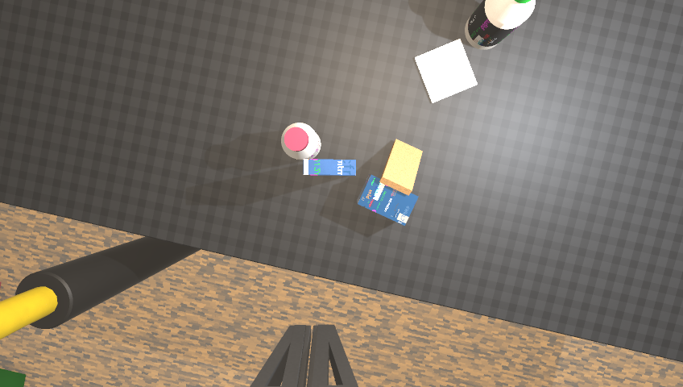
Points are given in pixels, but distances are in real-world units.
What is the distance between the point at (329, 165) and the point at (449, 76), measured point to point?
25.8 centimetres
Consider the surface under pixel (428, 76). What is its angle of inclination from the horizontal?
0 deg
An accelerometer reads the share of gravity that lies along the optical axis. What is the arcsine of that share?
87 deg
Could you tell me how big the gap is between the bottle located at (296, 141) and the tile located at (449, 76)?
17.6 centimetres
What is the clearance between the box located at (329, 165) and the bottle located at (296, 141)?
0.5 centimetres
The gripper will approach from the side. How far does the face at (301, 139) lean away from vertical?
90 deg
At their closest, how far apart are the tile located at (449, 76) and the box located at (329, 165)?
14.6 centimetres
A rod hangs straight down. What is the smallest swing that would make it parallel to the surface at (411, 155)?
44 deg
